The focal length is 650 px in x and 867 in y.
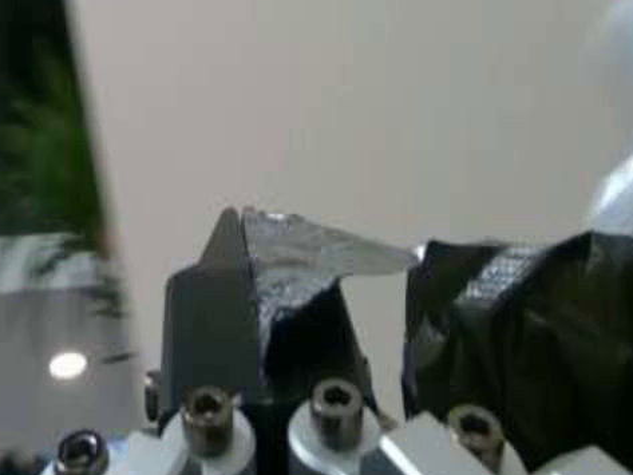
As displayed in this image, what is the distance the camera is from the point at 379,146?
1.122ft

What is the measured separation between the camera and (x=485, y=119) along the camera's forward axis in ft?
0.907

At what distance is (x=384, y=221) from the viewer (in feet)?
1.120

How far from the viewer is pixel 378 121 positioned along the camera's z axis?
0.340 meters

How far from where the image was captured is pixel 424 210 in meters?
0.313

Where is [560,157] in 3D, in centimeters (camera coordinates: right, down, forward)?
(8.4, -2.2, 24.7)

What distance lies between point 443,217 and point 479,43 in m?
0.059

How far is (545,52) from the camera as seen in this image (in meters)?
0.250

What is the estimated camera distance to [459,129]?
11.40 inches

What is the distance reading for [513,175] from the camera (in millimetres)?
266

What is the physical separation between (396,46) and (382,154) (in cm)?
4.1

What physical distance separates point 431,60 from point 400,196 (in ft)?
0.170

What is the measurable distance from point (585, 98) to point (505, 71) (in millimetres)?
36

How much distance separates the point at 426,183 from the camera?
1.018ft

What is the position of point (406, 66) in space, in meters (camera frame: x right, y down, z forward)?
(0.041, -0.061, 0.319)

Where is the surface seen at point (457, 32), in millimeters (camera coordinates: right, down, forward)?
(58, -65, 287)
